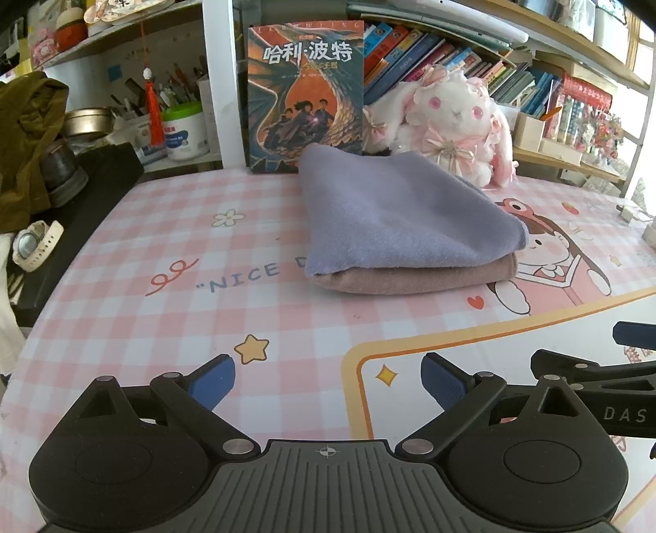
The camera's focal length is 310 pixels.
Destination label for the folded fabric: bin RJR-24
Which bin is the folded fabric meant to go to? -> The folded fabric should go to bin RJR-24.
Checking: how far is the large book at 306,94 from my camera right now? -> 36.2 cm
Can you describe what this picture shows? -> A black gripper faces a pink checked desk surface with folded fabric on it, while a book, a plush toy and cluttered shelves fill the background.
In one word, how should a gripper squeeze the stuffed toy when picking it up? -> Gently
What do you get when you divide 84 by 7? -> Dividing 84 by 7 gives 12.
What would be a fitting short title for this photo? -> Folded cloths on a desk
